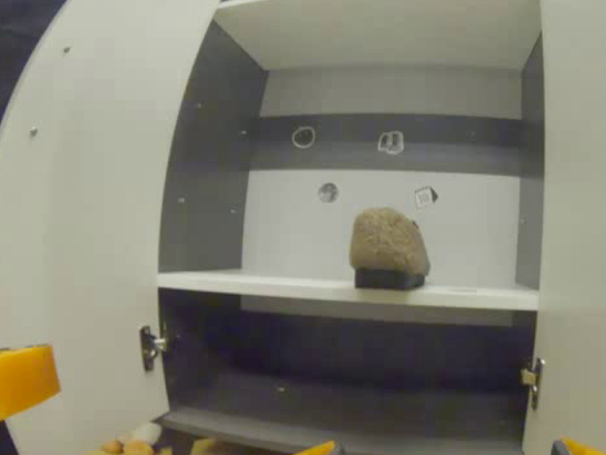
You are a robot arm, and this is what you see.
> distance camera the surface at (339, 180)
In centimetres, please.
Roughly 71.7 cm.
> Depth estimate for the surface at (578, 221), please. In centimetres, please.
Estimated at 26.5 cm.
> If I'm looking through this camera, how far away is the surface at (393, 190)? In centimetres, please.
Somewhere near 68.3 cm.
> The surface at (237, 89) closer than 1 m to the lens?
yes
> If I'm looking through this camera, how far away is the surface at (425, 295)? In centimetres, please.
38.7 cm or so.
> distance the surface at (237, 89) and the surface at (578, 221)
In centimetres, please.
~60.1 cm
